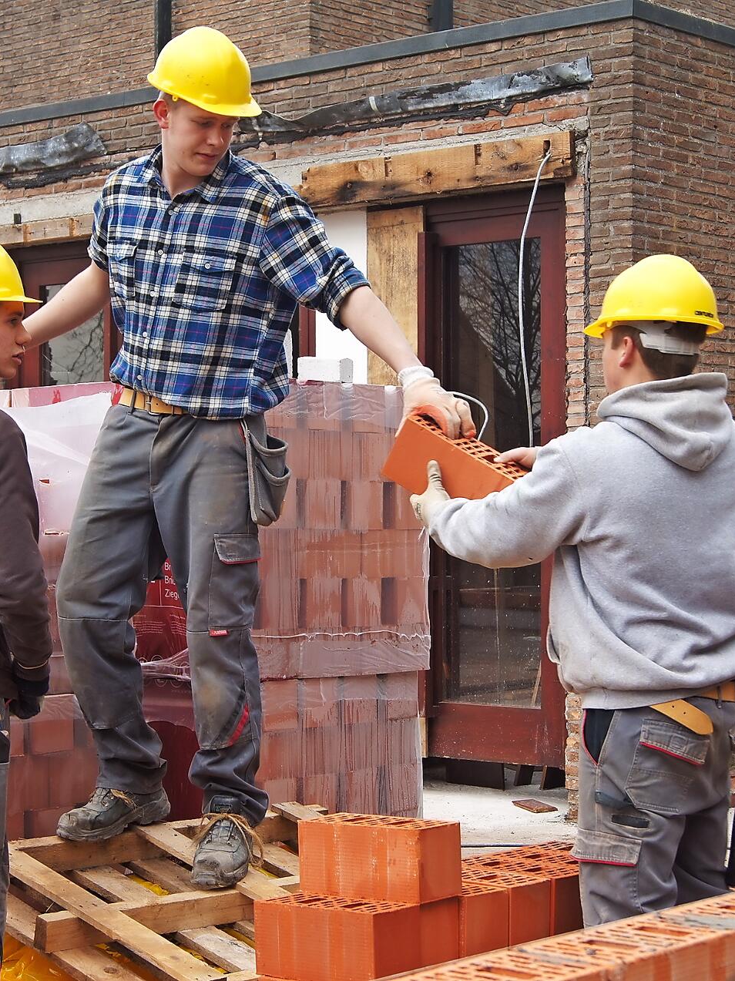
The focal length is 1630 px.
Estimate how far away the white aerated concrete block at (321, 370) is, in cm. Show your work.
Opposite edges: (297, 368), (353, 371)
Real size ≈ 20.5 cm
Size in pixels = sqrt((353 - 297)^2 + (371 - 368)^2) = 56 px
Depth = focal length * real size / size in pixels = 1630 * 20.5 / 56 = 596.7 cm
